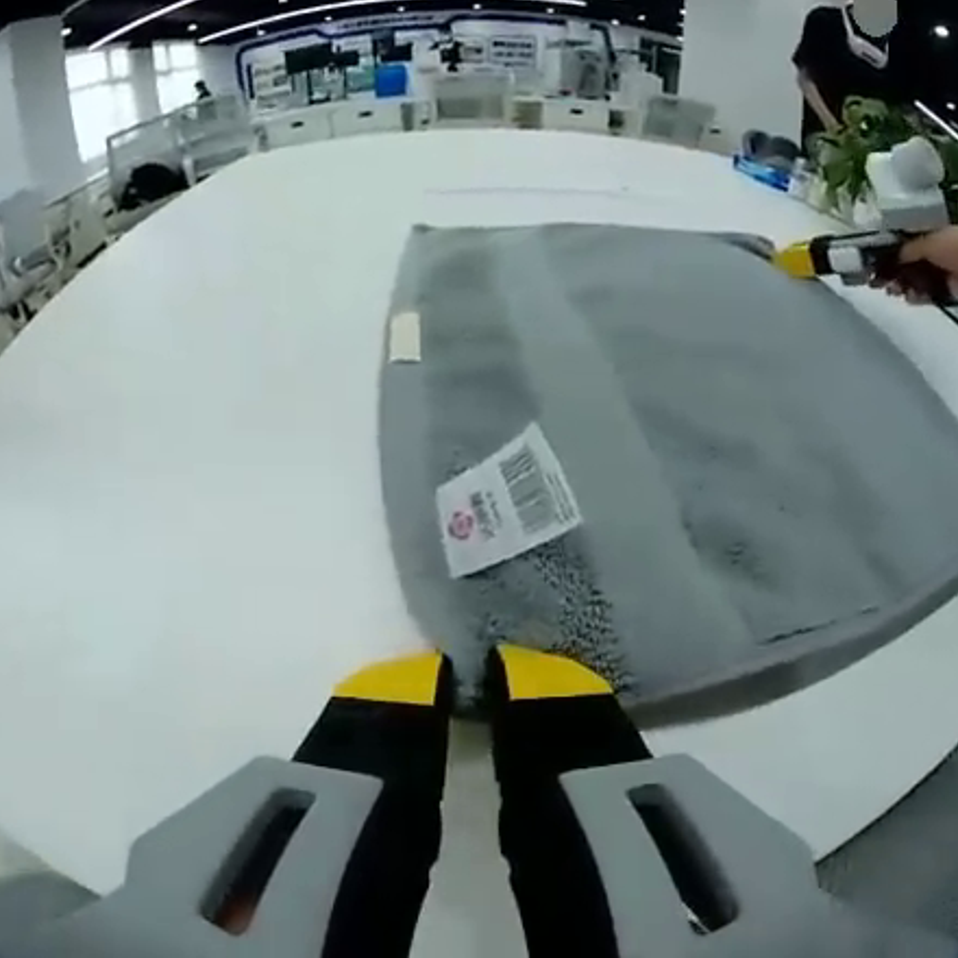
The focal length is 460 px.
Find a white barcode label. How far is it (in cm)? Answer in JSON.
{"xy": [506, 501], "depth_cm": 15.1}
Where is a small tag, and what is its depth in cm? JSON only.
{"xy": [406, 336], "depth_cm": 23.4}
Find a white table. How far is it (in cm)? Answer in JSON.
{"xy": [136, 458], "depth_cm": 17.1}
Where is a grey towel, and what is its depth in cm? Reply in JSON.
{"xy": [723, 436], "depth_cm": 17.4}
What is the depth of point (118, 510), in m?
0.150
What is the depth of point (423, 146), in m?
0.698
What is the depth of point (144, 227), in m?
0.472
